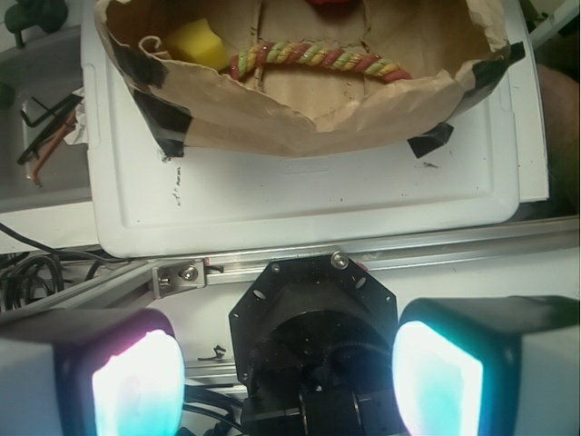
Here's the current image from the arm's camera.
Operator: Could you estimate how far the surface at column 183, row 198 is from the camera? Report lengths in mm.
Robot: 266 millimetres
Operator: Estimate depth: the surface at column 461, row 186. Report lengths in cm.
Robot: 27.0 centimetres
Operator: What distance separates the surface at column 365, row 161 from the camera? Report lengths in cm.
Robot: 26.9 centimetres
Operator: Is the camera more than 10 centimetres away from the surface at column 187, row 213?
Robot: yes
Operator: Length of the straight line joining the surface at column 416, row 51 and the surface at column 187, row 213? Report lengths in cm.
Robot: 25.7 centimetres
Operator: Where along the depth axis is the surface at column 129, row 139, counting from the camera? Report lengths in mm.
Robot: 267 millimetres
